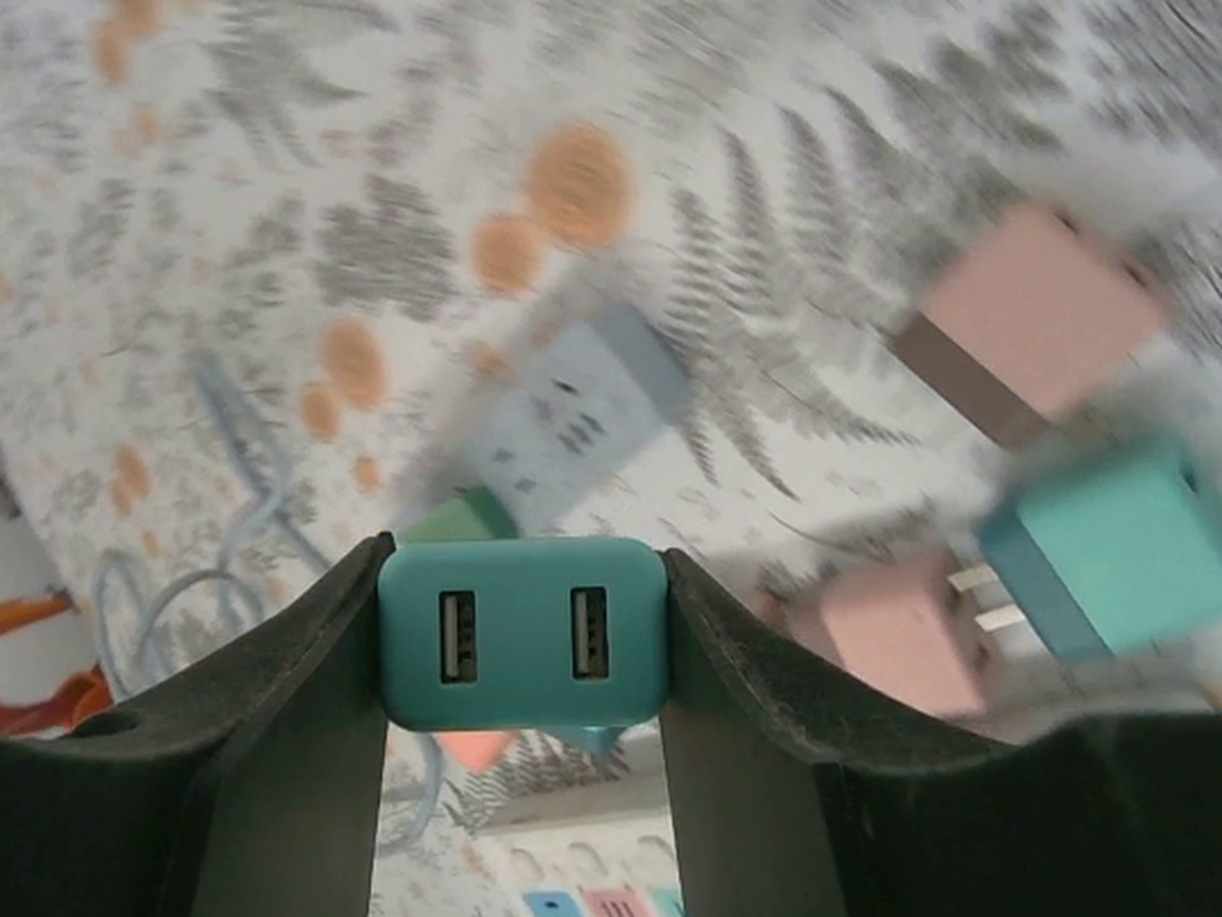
| the teal plug located at [526, 630] span across (mm) | 25 |
| the teal plug located at [526, 630] length (mm) | 38 |
| the teal plug located at [526, 630] camera range (mm) | 120 |
